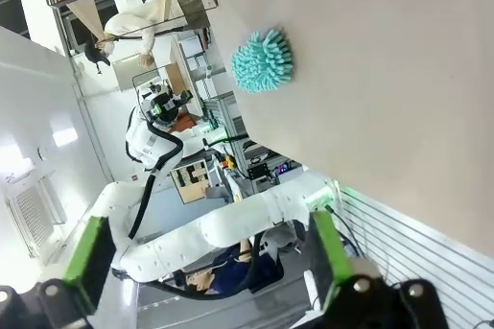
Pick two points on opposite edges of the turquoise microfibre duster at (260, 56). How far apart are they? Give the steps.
Actual size ≈ 11.7 cm
Edges: (256, 31), (267, 90)
Apparent size = √((267 - 256)² + (90 - 31)²) = 60 px
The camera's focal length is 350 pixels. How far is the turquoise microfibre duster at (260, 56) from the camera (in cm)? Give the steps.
Distance from the camera = focal length · actual size / apparent size = 350 · 11.7 / 60 = 68.2 cm
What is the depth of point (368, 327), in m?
0.08
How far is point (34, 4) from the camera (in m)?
4.69
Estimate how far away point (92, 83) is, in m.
5.50
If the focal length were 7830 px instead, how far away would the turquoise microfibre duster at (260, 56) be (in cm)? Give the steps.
Distance from the camera = focal length · actual size / apparent size = 7830 · 11.7 / 60 = 1526.8 cm
